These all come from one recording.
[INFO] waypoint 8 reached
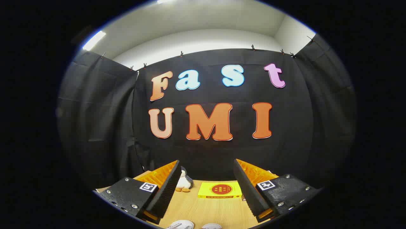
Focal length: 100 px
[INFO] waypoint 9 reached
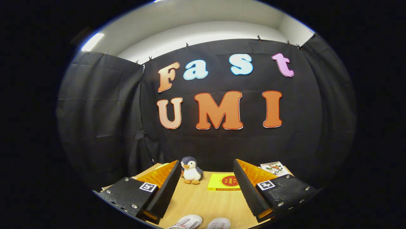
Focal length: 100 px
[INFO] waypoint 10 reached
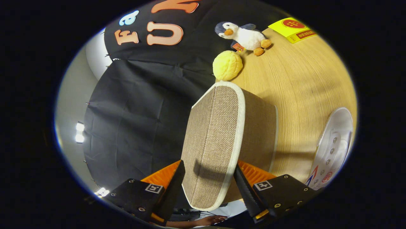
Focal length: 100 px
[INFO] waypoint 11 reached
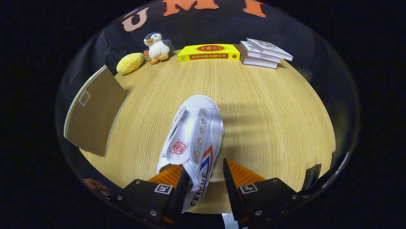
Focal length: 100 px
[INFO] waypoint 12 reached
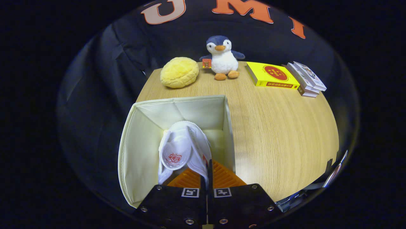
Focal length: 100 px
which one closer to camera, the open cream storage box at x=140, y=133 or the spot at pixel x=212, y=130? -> the open cream storage box at x=140, y=133
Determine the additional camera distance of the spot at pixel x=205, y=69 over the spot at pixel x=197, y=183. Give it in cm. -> 39 centimetres
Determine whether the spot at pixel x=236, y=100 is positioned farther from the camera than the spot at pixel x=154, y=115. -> yes
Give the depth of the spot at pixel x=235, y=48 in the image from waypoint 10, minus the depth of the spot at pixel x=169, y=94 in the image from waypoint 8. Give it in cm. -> -59 centimetres
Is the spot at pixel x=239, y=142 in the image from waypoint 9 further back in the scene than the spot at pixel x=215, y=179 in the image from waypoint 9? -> yes
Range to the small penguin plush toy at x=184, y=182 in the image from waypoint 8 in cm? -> 54 centimetres
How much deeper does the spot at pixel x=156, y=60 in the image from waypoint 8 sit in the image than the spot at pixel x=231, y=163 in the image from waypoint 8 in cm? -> 37 centimetres
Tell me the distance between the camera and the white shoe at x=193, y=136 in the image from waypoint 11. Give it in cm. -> 13 centimetres
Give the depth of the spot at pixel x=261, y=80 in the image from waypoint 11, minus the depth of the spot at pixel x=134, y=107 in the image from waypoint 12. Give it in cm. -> 10 centimetres
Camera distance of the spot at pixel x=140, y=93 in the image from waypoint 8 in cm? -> 105 centimetres
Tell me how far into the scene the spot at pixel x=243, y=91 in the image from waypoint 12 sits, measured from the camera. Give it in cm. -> 38 centimetres
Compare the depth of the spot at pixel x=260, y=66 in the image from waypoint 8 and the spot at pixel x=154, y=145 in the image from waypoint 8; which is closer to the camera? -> the spot at pixel x=260, y=66 in the image from waypoint 8
